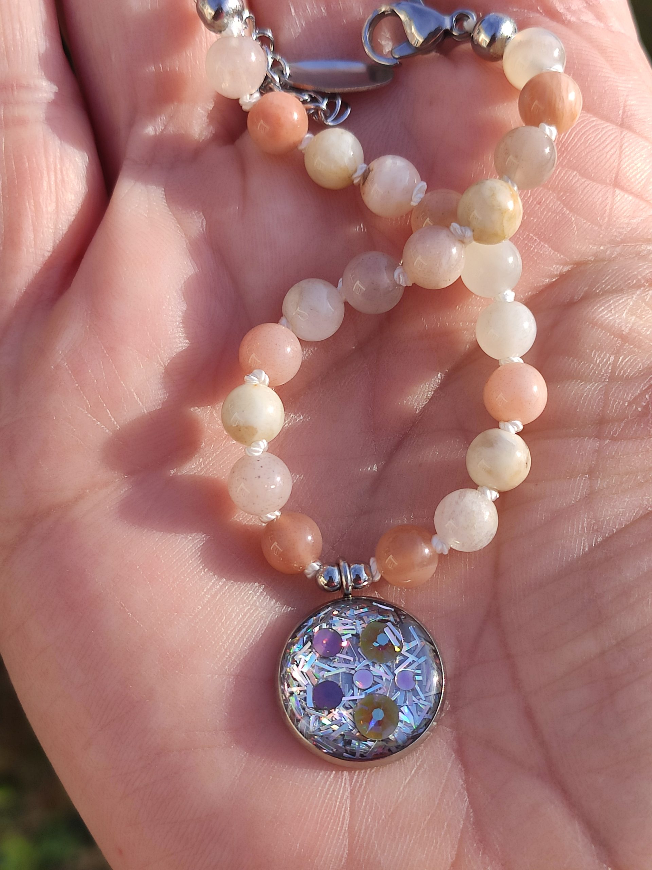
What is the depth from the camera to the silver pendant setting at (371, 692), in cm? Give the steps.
Edge pixels: (361, 597), (361, 766)
Actual size across the line of sight: about 2.2 cm
Size in the image = 766 - 597 = 169 px
Focal length: about 650 px
Distance from the camera = focal length * actual size / size in the image = 650 * 2.2 / 169 = 8.5 cm
